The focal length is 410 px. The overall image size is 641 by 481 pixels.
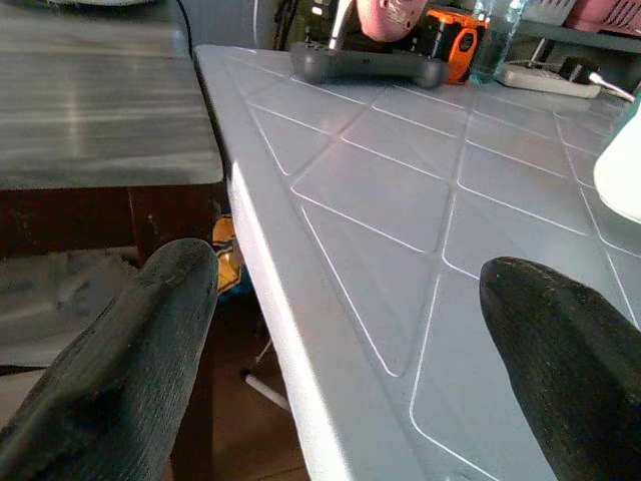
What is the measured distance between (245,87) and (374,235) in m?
0.26

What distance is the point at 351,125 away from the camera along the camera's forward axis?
0.38 metres

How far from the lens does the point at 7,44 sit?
387 millimetres

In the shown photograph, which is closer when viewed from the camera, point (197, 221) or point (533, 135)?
point (197, 221)

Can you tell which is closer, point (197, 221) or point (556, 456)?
point (556, 456)

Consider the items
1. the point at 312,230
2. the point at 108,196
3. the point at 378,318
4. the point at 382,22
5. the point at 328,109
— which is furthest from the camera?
the point at 382,22

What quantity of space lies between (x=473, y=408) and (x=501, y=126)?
0.39m

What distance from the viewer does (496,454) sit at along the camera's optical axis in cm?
14.3

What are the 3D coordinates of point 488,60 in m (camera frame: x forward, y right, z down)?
(0.594, 0.242, -0.266)

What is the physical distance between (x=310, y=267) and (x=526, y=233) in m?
0.16

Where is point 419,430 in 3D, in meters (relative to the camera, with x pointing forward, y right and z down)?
(0.146, 0.034, 0.069)

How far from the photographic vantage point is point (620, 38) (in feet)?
2.53

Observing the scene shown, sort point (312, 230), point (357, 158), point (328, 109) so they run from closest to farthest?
point (312, 230)
point (357, 158)
point (328, 109)

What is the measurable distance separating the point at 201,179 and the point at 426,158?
0.614ft

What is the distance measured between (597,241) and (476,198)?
87 mm

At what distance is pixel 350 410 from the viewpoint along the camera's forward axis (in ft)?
0.49

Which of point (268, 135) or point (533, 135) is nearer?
point (268, 135)

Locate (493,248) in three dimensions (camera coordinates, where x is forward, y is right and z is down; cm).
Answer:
(25.4, 10.6, 0.5)

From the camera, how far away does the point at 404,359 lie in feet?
0.56

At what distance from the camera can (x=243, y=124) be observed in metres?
0.34

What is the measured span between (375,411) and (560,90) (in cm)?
69.2

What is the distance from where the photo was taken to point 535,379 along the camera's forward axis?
0.08 meters

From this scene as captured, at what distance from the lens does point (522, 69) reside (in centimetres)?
64.5
